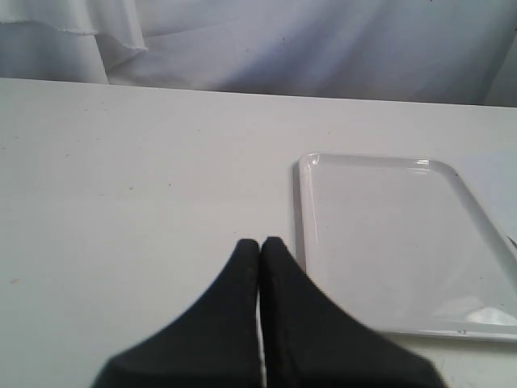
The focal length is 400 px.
Prompt: Where does the tray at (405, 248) sit laterally compared with the fingertips (millimeters)? Digits only. Count right as positive.
Response: +140

Prompt: How far does the TCP still need to travel forward to reach the level of the tray (millimeters)? Digits only.
Response: 233

